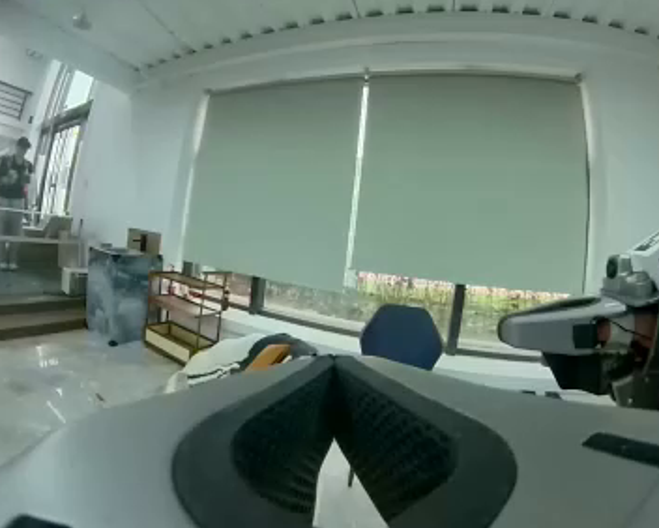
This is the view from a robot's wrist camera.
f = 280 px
| depth to the spot at (431,27) | 1.63 metres |
| true distance the spot at (431,27) to the spot at (139,176) | 3.33 metres |
| farther one between the spot at (390,4) and the spot at (139,176) | the spot at (139,176) |
| the spot at (371,27) to the spot at (98,51) dist | 3.07 metres |
| the spot at (392,294) to the spot at (390,4) dist | 2.33 metres |
| the spot at (371,27) range from camera | 1.77 metres |
